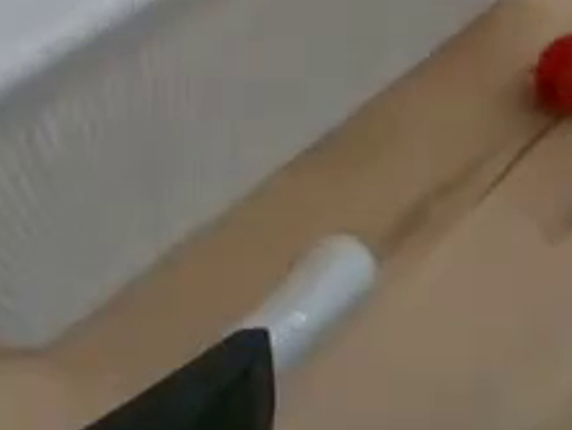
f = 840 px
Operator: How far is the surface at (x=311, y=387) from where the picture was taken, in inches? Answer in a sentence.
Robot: The camera is separated from the surface at (x=311, y=387) by 14.9 inches.
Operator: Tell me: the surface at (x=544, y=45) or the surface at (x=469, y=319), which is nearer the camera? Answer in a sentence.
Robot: Comparing how far the surface at (x=544, y=45) and the surface at (x=469, y=319) are from the camera, the nearer is the surface at (x=469, y=319).
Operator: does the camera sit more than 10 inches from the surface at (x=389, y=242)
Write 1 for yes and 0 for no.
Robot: 1
